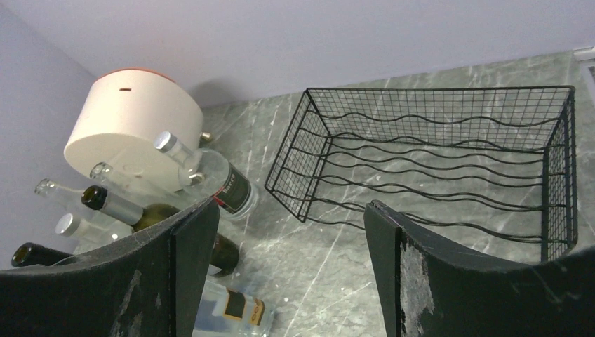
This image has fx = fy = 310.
Q1. Which direction should the wine bottle at (209, 178) be pushed, away from the camera or toward the camera, so it ends up the same distance from the lens as the dark bottle at (31, 254)?
A1. Toward the camera.

Q2. As the wrist camera sees it, which direction, left or right, brings the gripper toward contact with the wine bottle at (209, 178)?
A2. Left.

Q3. A curtain drawn across the picture starting from the right side would cover which first, the dark bottle at (31, 254) or the wine bottle at (209, 178)?
A3. The wine bottle.

Q4. In a depth visualization where nearer surfaces are drawn brighter, which would appear brighter, the dark bottle at (31, 254) or the wine bottle at (209, 178)?
A4. The dark bottle.

